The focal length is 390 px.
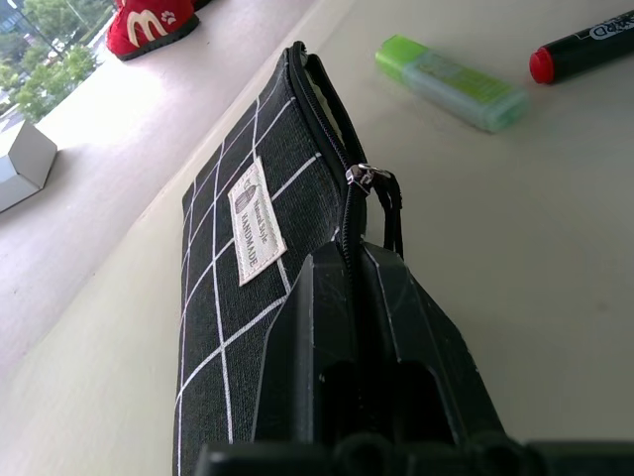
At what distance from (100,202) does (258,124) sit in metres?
0.20

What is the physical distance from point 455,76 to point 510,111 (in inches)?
1.56

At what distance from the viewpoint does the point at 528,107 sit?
0.20 meters

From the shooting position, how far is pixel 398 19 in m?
0.30

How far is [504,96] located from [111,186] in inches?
11.82

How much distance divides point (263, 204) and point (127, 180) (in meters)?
0.22

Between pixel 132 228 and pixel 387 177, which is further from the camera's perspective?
pixel 132 228

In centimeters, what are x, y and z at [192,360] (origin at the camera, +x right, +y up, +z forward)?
(-5.0, -4.9, 15.6)

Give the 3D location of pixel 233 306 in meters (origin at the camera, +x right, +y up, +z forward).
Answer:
(-0.031, -0.025, 0.144)

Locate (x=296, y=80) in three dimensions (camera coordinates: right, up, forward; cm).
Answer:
(-0.8, 6.5, 15.7)

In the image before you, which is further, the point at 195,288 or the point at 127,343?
the point at 127,343

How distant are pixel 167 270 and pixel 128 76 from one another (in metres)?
0.37

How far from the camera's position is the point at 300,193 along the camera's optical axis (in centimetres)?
13.1

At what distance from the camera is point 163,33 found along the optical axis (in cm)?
47.7

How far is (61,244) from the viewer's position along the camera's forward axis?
0.990 feet

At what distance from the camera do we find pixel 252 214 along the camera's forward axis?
156 mm

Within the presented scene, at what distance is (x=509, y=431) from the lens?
0.13 m

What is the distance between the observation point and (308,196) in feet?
0.41

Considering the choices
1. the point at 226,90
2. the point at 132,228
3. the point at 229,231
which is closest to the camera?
the point at 229,231

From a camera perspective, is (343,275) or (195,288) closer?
(343,275)

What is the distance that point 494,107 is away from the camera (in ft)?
0.63

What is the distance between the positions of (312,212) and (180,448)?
0.337 feet

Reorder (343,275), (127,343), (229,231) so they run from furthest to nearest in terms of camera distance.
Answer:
1. (127,343)
2. (229,231)
3. (343,275)
